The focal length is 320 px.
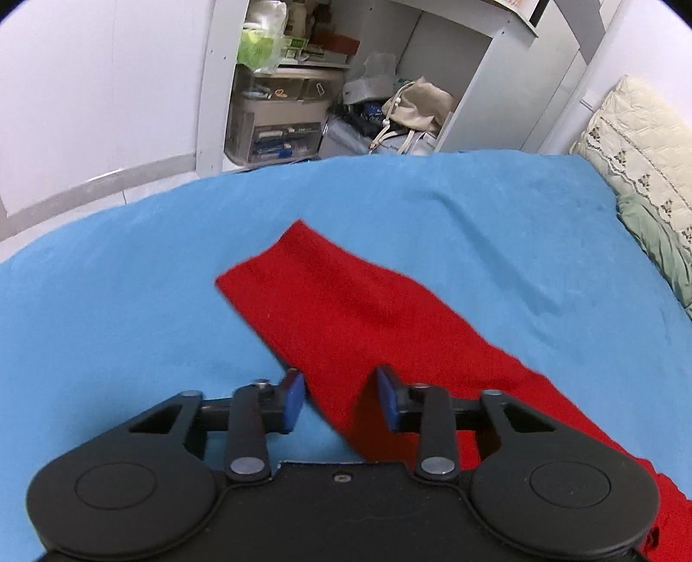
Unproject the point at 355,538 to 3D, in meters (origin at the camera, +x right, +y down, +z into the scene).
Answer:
(0.002, 0.039, 0.043)

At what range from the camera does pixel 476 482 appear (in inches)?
2.12

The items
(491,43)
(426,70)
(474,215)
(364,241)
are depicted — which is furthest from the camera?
(426,70)

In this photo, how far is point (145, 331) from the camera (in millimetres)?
149

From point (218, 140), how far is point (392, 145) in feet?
1.65

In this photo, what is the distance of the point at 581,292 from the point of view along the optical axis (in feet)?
1.10

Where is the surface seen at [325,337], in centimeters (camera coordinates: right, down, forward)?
(-1.1, 1.9, 17.3)

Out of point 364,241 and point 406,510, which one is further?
point 364,241

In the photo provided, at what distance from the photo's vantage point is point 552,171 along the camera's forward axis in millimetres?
616

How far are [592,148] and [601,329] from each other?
1.44 meters

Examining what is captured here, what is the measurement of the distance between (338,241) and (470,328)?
4.29 inches

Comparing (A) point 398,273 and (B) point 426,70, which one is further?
(B) point 426,70

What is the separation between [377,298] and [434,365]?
0.167 ft

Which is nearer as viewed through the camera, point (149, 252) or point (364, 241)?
point (149, 252)

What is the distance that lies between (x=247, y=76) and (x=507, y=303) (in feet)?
2.61

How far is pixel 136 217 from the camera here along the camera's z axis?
0.19m

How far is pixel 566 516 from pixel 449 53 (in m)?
0.94

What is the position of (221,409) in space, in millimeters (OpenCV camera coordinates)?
(-39, 34, 92)

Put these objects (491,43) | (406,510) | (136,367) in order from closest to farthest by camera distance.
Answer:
1. (406,510)
2. (136,367)
3. (491,43)

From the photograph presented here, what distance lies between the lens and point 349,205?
25.1cm

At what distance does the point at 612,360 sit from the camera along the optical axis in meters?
0.28

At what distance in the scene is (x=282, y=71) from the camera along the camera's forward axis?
0.64 metres

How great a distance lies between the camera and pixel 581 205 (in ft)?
1.88
